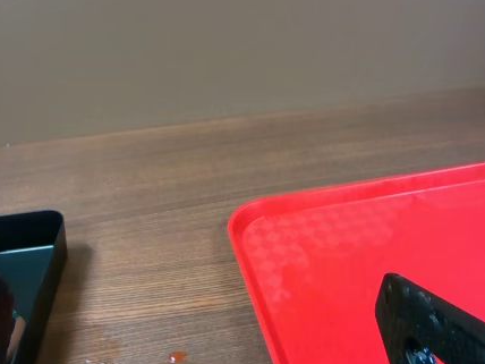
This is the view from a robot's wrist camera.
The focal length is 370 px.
For alignment with the tray seen at column 451, row 227, is a left correction of the hand required?
Answer: No.
Tell me whether the jaws would still fall short of the tray seen at column 451, row 227 once pushed 40 centimetres along their axis.
Answer: No.
